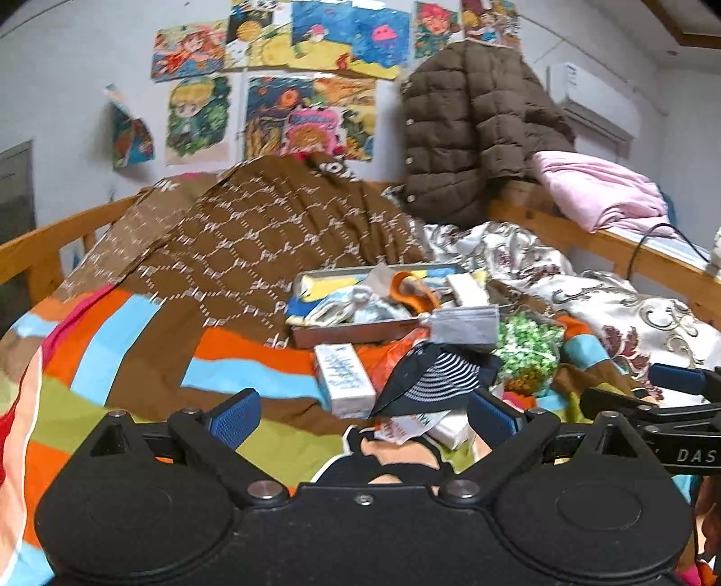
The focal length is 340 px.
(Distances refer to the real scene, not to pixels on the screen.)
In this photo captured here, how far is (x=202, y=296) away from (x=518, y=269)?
67.2cm

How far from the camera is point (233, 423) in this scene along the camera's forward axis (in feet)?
0.358

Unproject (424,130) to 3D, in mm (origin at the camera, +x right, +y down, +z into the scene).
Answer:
(189, -588, 965)

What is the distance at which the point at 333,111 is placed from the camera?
115.6 cm

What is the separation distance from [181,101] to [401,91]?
88.0cm

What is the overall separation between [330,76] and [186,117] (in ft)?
1.918

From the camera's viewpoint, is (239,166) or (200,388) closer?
(200,388)

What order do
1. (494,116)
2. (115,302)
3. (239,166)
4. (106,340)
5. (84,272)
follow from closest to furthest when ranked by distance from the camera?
(106,340)
(115,302)
(84,272)
(494,116)
(239,166)

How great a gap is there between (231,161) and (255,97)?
27.3 centimetres

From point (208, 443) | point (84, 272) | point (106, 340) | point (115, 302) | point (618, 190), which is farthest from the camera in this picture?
point (618, 190)

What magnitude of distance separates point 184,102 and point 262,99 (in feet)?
1.040

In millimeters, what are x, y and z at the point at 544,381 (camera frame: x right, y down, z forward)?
(236, 91, 396)

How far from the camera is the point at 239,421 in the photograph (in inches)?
4.48

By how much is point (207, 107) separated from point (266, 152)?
312 mm

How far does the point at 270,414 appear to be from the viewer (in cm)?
32.3

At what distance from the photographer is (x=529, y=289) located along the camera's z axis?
1.938 ft

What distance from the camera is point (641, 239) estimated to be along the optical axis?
47.3 centimetres

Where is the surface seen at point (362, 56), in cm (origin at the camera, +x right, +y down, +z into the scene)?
(-1.4, -103.6, 107.7)

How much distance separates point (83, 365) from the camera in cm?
25.1

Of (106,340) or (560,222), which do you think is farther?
(560,222)

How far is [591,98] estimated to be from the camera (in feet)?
4.025

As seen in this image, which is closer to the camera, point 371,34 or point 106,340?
point 106,340

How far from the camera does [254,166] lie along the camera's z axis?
918 mm
